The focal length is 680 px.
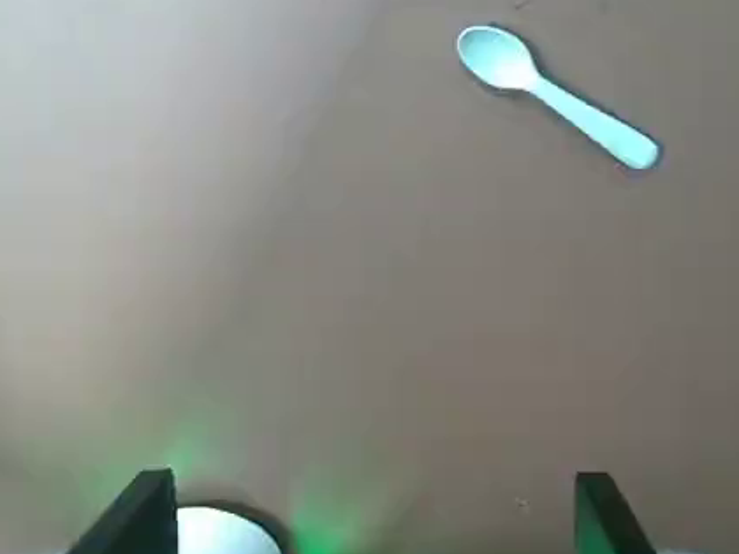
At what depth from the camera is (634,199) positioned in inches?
18.62

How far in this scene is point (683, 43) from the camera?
41.0 cm

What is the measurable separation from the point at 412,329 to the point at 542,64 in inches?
9.27

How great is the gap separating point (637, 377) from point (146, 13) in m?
0.46

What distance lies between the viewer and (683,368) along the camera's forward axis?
1.797 ft

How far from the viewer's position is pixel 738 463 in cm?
59.7

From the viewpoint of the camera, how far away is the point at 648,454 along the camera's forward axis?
60.4 centimetres

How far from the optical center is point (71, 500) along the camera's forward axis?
2.385ft

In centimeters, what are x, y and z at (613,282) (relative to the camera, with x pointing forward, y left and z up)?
(51.1, -18.7, -0.4)

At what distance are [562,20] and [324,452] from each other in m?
0.43

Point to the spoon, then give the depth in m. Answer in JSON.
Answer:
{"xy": [556, 101], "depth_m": 0.439}

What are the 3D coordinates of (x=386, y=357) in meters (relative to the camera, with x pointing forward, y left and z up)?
(0.577, -0.015, -0.067)

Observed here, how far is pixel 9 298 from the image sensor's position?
0.59m

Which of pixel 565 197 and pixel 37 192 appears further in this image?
pixel 37 192

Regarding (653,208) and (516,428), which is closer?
(653,208)

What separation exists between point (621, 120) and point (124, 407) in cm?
49.5

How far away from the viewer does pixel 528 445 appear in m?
0.61

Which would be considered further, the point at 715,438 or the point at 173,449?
the point at 173,449
